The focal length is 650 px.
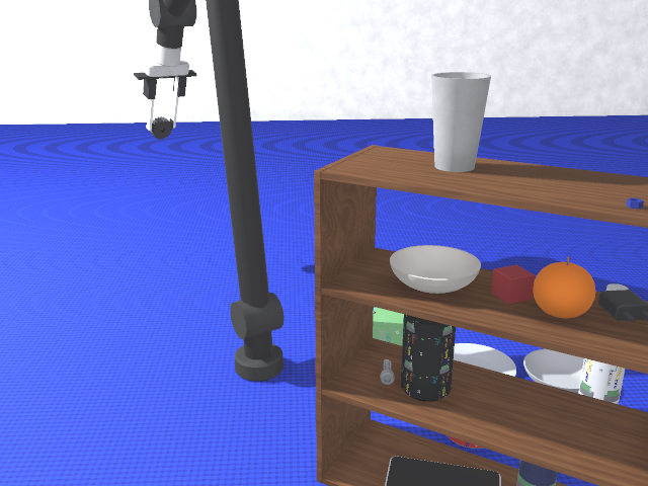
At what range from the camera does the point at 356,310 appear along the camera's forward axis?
923 millimetres

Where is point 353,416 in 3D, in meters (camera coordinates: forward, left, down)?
(0.984, -0.045, 0.263)

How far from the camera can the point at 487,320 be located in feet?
2.398

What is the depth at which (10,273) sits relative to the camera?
5.277ft

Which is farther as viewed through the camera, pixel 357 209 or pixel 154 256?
pixel 154 256

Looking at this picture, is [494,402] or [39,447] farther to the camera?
[39,447]

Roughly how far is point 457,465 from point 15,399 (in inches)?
29.28

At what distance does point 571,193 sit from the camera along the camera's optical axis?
67.4cm

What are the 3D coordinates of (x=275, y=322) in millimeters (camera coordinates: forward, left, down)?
(1146, 85, 140)

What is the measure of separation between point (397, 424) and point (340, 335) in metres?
0.247

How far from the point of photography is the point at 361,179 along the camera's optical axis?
0.734 meters

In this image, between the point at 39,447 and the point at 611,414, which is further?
the point at 39,447

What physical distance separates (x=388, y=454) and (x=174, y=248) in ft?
3.242

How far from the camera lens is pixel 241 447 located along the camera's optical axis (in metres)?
0.995

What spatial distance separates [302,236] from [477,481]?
3.431 feet

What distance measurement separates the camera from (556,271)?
0.715 m

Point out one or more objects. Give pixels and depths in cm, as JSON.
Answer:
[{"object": "jar", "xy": [426, 358], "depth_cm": 81.0}, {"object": "cup", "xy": [458, 117], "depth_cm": 72.8}, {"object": "bolt", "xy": [387, 373], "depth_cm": 86.8}, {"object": "bowl", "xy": [555, 369], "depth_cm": 119.0}]

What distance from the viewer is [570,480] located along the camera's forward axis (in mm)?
928
